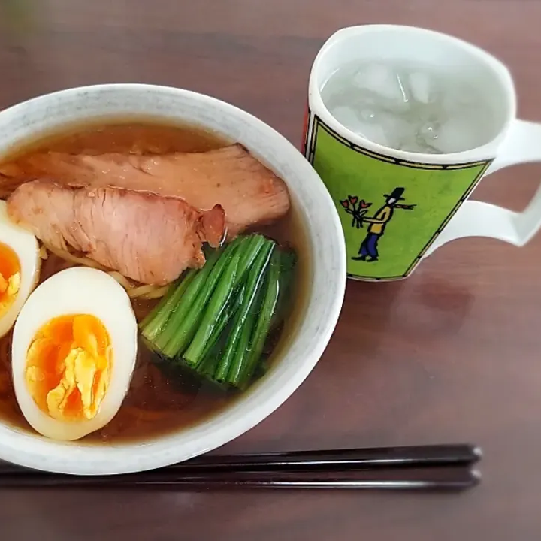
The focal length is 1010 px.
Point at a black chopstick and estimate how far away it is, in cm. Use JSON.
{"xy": [232, 471], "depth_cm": 35.0}
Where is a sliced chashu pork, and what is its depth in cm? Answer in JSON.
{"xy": [146, 174], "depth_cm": 39.2}
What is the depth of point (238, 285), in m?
0.374
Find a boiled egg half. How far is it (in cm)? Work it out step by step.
Position in the image: (74, 352)
Opposite edges: (58, 438), (89, 268)
Size in pixels = √((89 - 58)² + (438 - 268)²) = 173 px
True size ≈ 6.1 cm
Depth = focal length × true size / size in pixels = 1010 × 6.1 / 173 = 35.6 cm
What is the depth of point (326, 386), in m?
0.375
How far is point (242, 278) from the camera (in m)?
0.374
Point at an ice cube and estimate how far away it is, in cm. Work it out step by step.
Position in the image: (361, 124)
Opposite edges: (334, 108), (388, 138)
Size in pixels = √((388 - 334)² + (138 - 108)²) = 62 px
True size ≈ 2.2 cm
Depth = focal length × true size / size in pixels = 1010 × 2.2 / 62 = 35.8 cm
